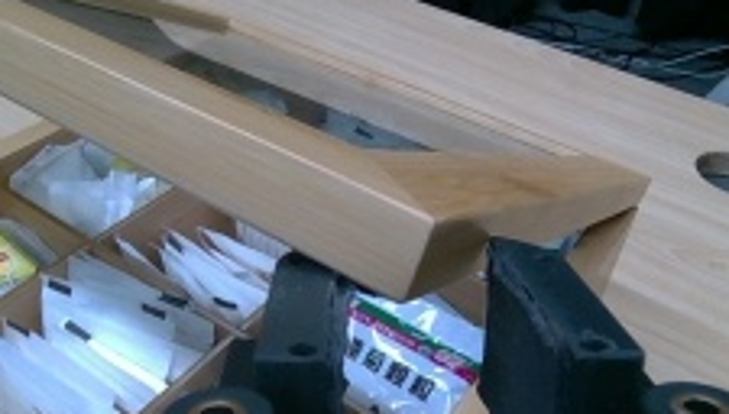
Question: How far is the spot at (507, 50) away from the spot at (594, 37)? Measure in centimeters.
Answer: 180.5

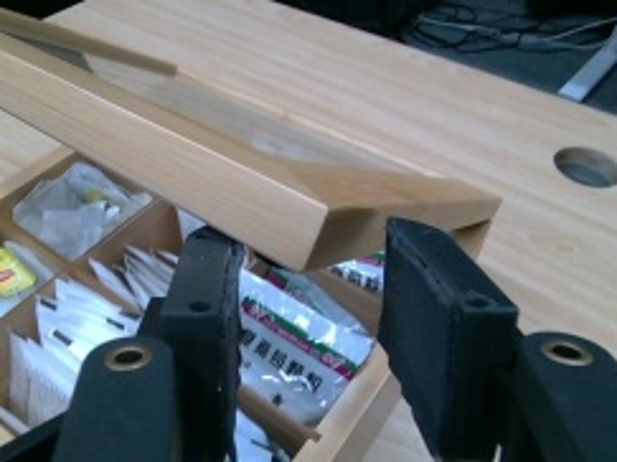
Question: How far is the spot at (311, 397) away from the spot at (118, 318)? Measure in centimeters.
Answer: 8.8

